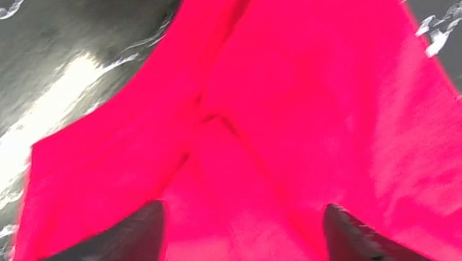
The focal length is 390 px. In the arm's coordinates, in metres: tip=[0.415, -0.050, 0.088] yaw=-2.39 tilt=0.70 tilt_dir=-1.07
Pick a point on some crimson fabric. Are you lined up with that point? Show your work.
Crimson fabric: pixel (290, 95)
Spot straight below the gripper: (218, 175)
Error right in the picture: about 0.041 m
Error up in the picture: about 0.045 m
Picture right, in the arm's axes = (cos(yaw), sin(yaw)) = (cos(-2.39), sin(-2.39)) = (-0.731, -0.683)
Picture up, in the arm's axes = (-sin(yaw), cos(yaw)) = (0.683, -0.731)
Move = error right * picture right + error up * picture up = 0.041 * (-0.731, -0.683) + 0.045 * (0.683, -0.731) = (0.001, -0.061) m
New position = tip + move = (0.415, -0.050) + (0.001, -0.061) = (0.416, -0.111) m
Distance to move = sqrt(0.001^2 + (-0.061)^2) = 0.061 m
Lined up (within 0.02 m)? 0.061 >= 0.02, so no
